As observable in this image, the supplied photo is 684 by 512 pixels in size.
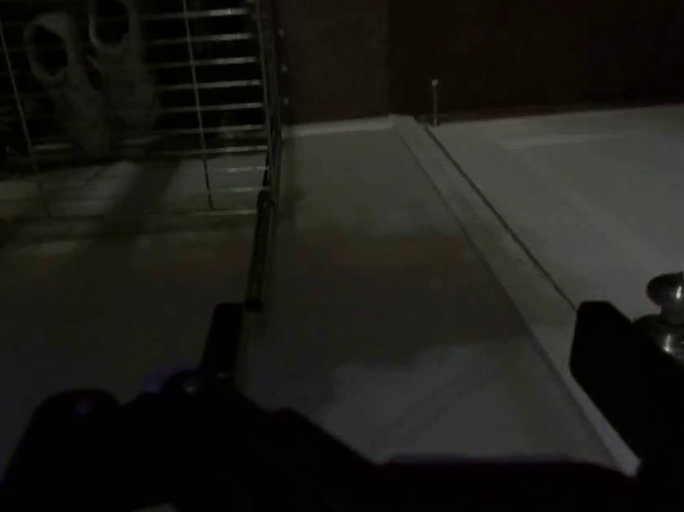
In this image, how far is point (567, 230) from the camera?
84.3 centimetres

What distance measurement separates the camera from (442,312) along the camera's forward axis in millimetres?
652

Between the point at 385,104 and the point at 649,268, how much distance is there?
2.685 feet

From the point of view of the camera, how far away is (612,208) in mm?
903

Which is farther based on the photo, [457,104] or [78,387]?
[457,104]

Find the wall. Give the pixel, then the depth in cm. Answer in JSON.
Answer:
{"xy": [380, 303], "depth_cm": 67.3}

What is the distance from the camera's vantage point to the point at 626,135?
1.23m

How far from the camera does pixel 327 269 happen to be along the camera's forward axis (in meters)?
0.75

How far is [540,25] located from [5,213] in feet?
3.78

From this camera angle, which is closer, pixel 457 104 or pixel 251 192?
pixel 251 192

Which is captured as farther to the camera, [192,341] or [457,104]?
[457,104]

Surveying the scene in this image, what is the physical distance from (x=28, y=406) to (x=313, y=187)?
602mm

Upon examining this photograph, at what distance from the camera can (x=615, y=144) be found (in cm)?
117.4

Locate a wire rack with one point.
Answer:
(268,81)

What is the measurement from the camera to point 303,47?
134.9 cm

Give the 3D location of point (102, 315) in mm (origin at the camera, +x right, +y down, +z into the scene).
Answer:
(-269, 67, 663)

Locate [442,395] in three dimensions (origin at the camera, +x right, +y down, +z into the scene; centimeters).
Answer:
(8.6, 12.1, 52.8)

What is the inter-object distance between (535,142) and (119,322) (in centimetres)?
88.1

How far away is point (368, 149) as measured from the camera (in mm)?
1195
